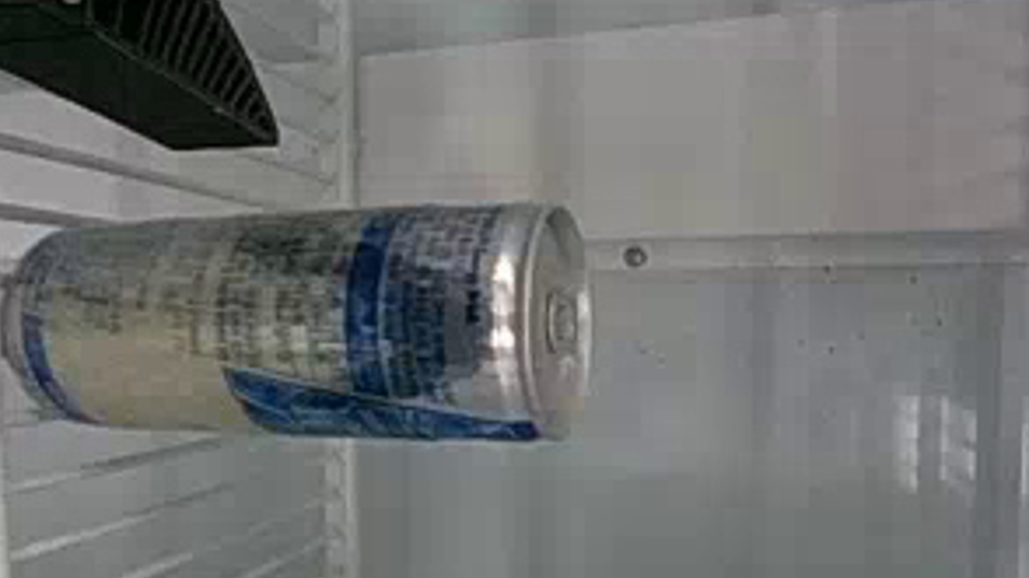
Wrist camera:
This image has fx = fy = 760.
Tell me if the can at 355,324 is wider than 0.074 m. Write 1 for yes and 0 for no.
0
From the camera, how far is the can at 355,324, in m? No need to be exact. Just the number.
0.15
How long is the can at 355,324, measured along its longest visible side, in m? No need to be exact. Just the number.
0.14
